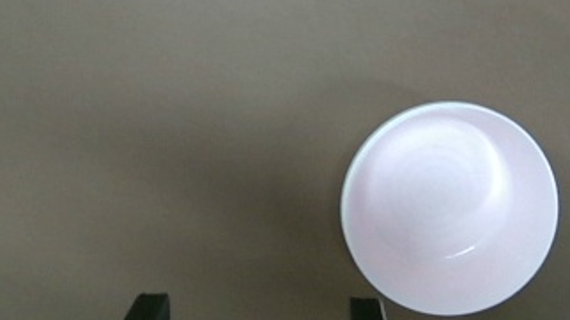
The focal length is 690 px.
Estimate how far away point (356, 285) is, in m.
0.425
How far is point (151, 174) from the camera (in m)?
0.417
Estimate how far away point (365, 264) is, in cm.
39.5
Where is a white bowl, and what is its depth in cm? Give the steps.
Position in the image: (450, 198)
Opposite edges: (342, 208), (556, 208)
Size in pixels = 556 - 342 = 214 px
True size ≈ 12.8 cm
Distance = focal length × true size / size in pixels = 690 × 12.8 / 214 = 41.3 cm
